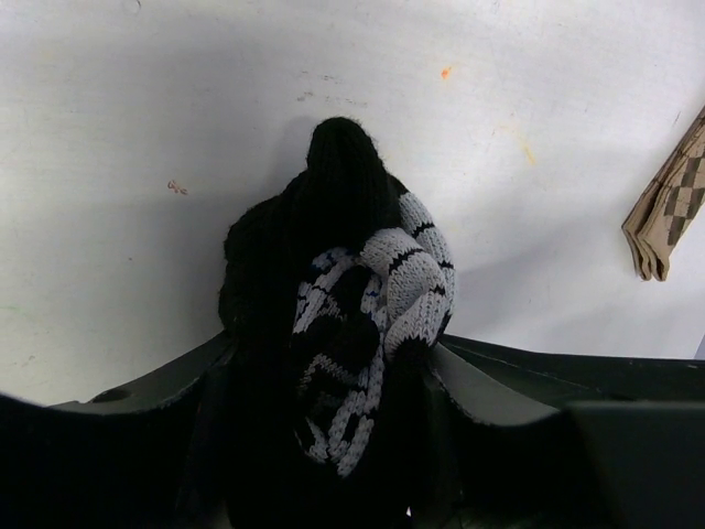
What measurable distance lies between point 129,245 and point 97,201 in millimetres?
15

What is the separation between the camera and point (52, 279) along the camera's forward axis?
0.376 feet

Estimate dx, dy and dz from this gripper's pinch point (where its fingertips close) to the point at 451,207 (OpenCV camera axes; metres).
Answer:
(0.050, -0.044, 0.041)

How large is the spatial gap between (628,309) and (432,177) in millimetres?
270

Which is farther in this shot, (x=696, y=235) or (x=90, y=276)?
(x=696, y=235)

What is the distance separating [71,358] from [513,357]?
0.436 ft

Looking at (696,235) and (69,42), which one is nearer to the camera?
(69,42)

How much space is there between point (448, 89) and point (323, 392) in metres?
0.125

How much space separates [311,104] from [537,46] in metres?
0.113

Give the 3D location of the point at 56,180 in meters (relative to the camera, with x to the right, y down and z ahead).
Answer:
(-0.074, -0.022, 0.107)

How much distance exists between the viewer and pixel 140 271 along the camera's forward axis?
127 millimetres

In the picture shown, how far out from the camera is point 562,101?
207mm

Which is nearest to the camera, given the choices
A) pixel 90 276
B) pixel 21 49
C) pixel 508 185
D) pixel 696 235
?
pixel 21 49

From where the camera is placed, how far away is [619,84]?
0.750 feet

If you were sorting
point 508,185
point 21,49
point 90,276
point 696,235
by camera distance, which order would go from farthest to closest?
1. point 696,235
2. point 508,185
3. point 90,276
4. point 21,49

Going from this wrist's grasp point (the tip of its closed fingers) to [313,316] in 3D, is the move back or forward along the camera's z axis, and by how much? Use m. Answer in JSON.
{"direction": "back", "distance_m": 0.042}

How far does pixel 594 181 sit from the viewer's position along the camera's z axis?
250 millimetres

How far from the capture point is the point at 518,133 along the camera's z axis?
198 millimetres

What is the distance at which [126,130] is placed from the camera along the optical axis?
0.367 ft

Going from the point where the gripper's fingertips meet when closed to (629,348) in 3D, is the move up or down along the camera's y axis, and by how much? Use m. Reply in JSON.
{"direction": "down", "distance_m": 0.056}

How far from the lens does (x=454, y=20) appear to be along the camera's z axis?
156mm

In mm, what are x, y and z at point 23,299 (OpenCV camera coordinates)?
(-86, 8, 113)

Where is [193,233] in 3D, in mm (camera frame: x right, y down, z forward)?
(-48, -10, 132)

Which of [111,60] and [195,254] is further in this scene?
[195,254]

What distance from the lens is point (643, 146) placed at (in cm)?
26.7

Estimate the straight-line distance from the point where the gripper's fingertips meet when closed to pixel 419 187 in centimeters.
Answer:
6.6

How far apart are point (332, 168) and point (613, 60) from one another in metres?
0.194
